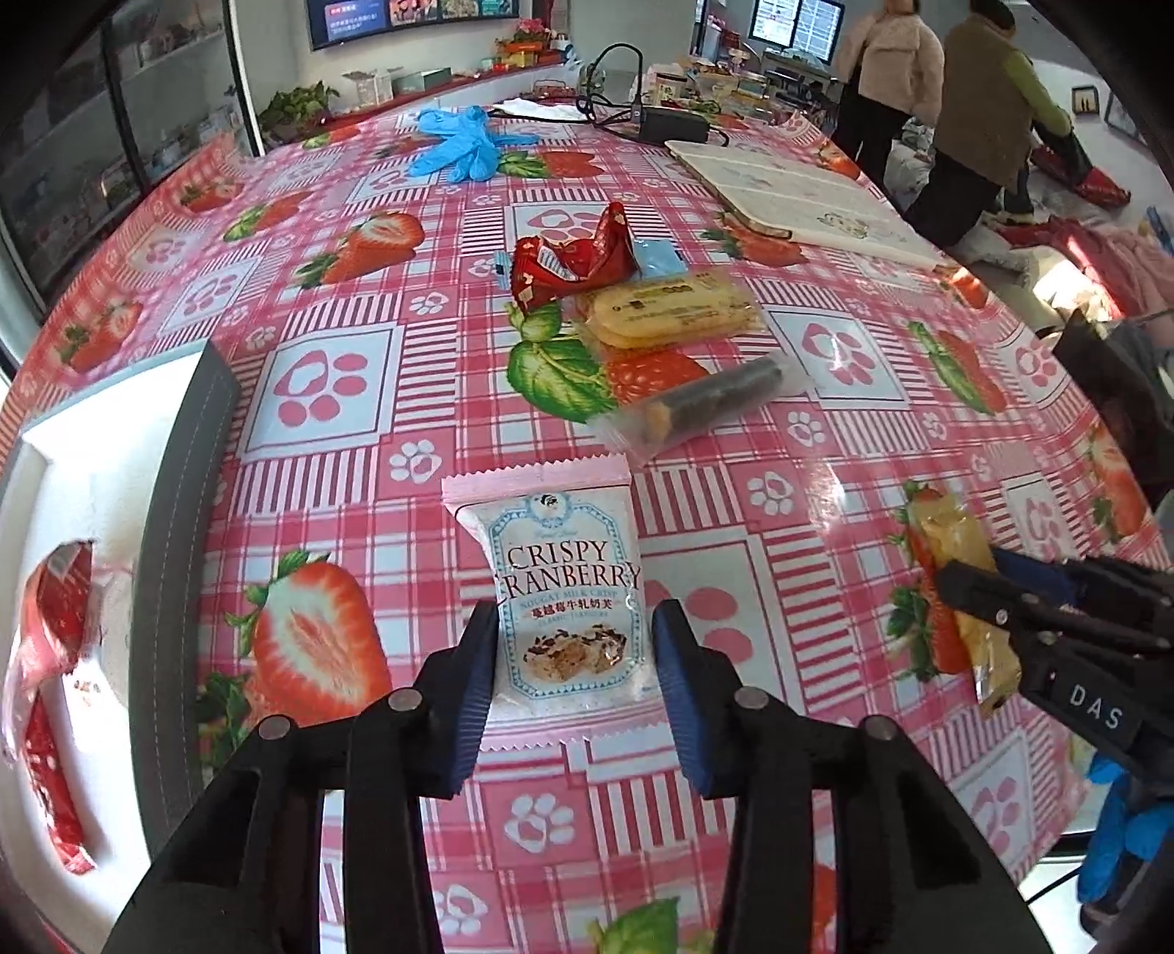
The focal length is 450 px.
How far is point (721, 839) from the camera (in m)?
0.10
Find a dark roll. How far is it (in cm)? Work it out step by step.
Pixel: (695, 412)
Edges: (691, 381), (709, 430)
Size in the image = sqrt((709 - 691)**2 + (430 - 381)**2) = 52 px
True size ~ 1.9 cm
Depth = focal length * true size / size in the image = 450 * 1.9 / 52 = 16.4 cm
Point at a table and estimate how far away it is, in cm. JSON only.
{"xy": [350, 244], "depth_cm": 22.6}
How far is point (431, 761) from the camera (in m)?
0.07
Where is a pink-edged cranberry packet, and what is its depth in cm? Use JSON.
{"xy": [560, 596], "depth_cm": 11.3}
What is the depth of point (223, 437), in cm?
15.1
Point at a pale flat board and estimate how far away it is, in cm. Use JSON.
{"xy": [793, 199], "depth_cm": 28.3}
